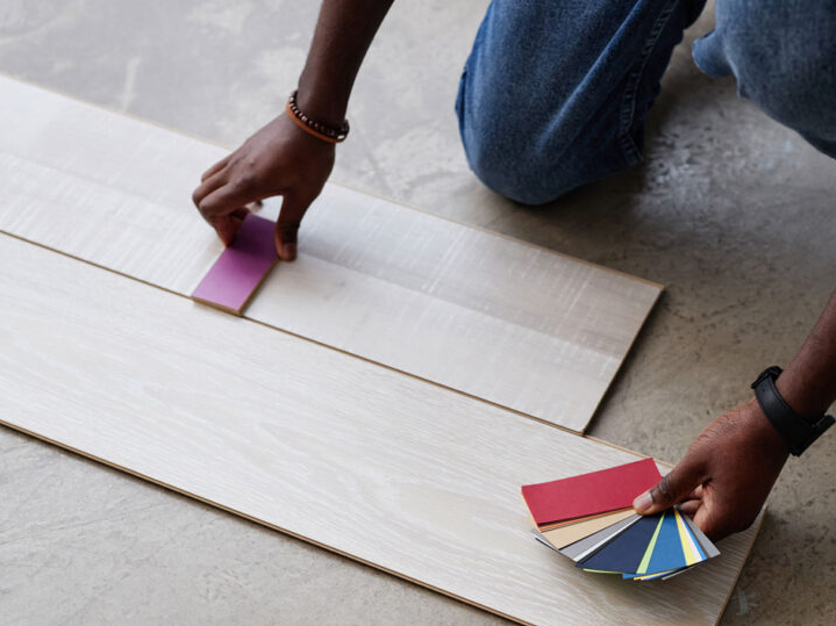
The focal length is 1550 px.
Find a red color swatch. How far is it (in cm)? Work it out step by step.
Pixel: (590, 493)
Opposite edges: (528, 506), (662, 475)
Apparent span = sqrt((662 - 528)**2 + (506 - 475)**2) = 138 px
Real span ~ 11.3 cm
Depth = focal length * real span / apparent span = 1550 * 11.3 / 138 = 126.9 cm
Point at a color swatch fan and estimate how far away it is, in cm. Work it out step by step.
Pixel: (615, 525)
Opposite edges: (522, 494), (715, 555)
Apparent span = sqrt((715 - 522)**2 + (555 - 494)**2) = 202 px
Real span ~ 16.4 cm
Depth = focal length * real span / apparent span = 1550 * 16.4 / 202 = 125.8 cm
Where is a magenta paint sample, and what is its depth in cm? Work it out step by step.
Pixel: (240, 266)
Opposite edges: (214, 304), (271, 221)
Apparent span = sqrt((271 - 214)**2 + (304 - 221)**2) = 101 px
Real span ~ 9.3 cm
Depth = focal length * real span / apparent span = 1550 * 9.3 / 101 = 142.7 cm
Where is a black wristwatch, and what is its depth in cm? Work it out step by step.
Pixel: (786, 414)
Opposite edges: (757, 380), (812, 443)
Apparent span = sqrt((812 - 757)**2 + (443 - 380)**2) = 84 px
Real span ~ 6.5 cm
Depth = focal length * real span / apparent span = 1550 * 6.5 / 84 = 119.9 cm
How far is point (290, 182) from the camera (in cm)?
137.6
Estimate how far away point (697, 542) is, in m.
1.236
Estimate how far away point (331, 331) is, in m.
1.388
